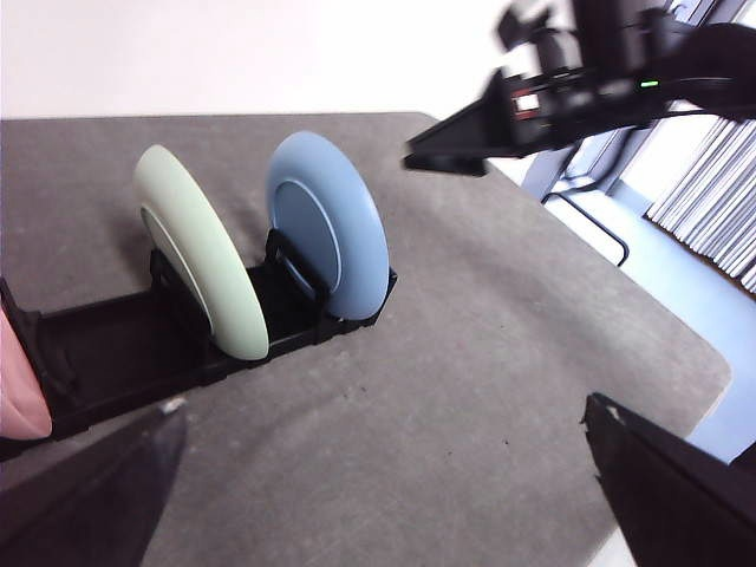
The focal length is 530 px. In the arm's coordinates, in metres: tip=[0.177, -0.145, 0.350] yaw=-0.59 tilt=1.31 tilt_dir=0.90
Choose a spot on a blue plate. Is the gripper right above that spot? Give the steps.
Blue plate: at (321, 206)
Where the gripper would land: below the image
Gap right in the image ≈ -0.017 m
Gap up in the image ≈ 0.344 m
Image right, in the arm's axes = (cos(yaw), sin(yaw)) = (cos(-0.59), sin(-0.59)) = (0.831, -0.556)
Image up, in the arm's axes = (-sin(yaw), cos(yaw)) = (0.556, 0.831)
Move = gap right · image right + gap up · image up = -0.017 · (0.831, -0.556) + 0.344 · (0.556, 0.831) = (0.177, 0.295) m
Goal = tip + move = (0.177, -0.145) + (0.177, 0.295) = (0.354, 0.150) m
Distance to move = √(0.177² + 0.295²) = 0.344 m
Lined up (within 0.02 m)? 0.344 ≥ 0.02, so no
